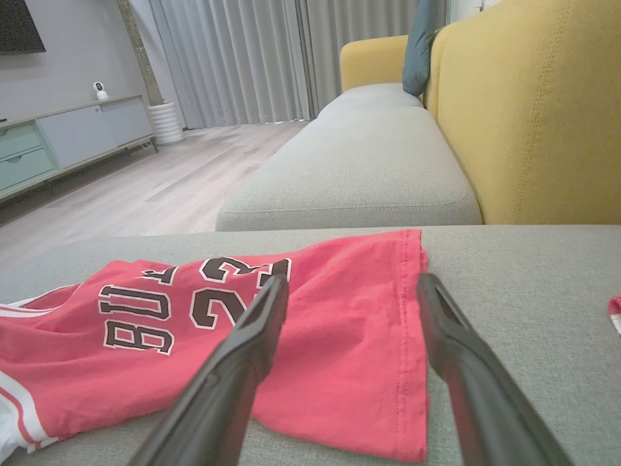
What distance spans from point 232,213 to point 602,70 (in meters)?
0.658

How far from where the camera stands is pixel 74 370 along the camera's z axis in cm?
26.1

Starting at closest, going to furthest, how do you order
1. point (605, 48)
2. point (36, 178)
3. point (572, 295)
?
point (572, 295)
point (605, 48)
point (36, 178)

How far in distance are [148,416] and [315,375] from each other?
0.127m

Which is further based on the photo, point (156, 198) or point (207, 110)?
point (207, 110)

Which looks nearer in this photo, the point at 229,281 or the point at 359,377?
the point at 359,377

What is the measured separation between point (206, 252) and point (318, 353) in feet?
0.910

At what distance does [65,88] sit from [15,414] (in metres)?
3.279

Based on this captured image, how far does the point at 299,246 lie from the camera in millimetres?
431

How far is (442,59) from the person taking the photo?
4.416 ft

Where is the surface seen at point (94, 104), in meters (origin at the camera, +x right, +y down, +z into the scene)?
(-1.580, -0.941, 2.569)

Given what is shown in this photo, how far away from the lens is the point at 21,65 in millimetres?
2437

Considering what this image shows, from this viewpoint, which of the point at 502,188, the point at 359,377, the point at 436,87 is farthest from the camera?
the point at 436,87

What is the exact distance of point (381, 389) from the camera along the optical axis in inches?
7.86

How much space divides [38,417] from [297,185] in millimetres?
558

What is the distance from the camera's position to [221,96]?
13.011 feet

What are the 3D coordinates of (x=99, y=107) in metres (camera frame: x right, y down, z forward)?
(-1.567, -0.932, 2.609)

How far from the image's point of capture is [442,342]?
0.254 feet

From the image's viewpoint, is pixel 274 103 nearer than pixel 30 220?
No

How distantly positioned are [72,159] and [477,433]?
9.604 ft

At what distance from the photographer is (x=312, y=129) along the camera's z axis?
1237mm

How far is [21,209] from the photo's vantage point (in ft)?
7.233

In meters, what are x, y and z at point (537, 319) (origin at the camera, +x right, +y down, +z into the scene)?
(0.190, 0.072, 0.241)
